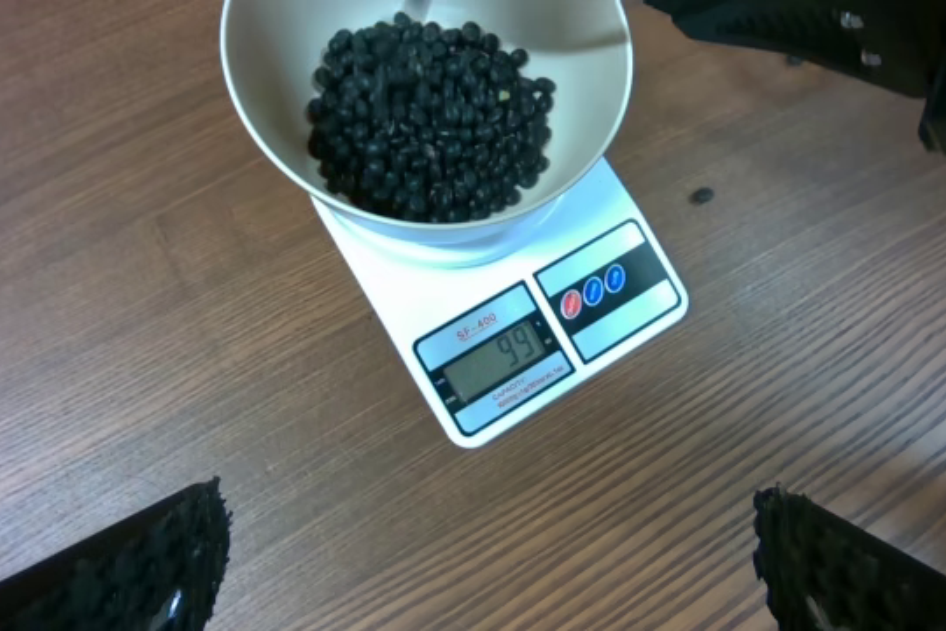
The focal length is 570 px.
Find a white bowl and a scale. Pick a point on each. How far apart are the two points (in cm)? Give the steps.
White bowl: at (570, 32), depth ≈ 27.7 cm
Scale: at (512, 312), depth ≈ 29.6 cm
Offset in the image plane ≈ 14.0 cm
Depth offset = 29.6 - 27.7 = 1.9 cm
Distance = √(offset in the image plane² + depth offset²) = √(14.0² + 1.9²) = 14.1 cm
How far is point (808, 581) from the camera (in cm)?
8.5
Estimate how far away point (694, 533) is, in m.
0.306
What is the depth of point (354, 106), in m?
0.277
